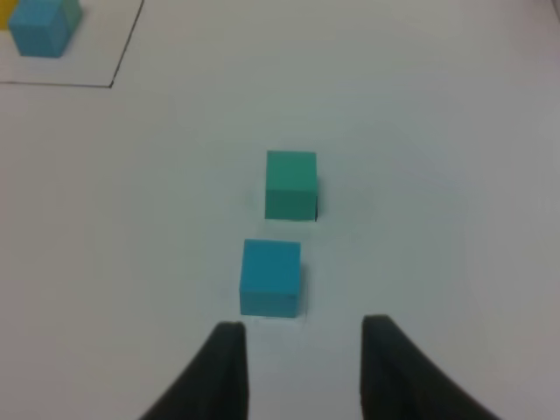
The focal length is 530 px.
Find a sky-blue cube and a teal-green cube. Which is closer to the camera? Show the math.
Sky-blue cube: pixel (272, 276), depth ~ 36.5 cm
Teal-green cube: pixel (290, 185), depth ~ 41.4 cm
Comparison: 36.5 < 41.4
Closer to the camera: sky-blue cube
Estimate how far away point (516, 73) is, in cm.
58.2
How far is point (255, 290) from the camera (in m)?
0.359
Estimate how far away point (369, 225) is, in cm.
44.3
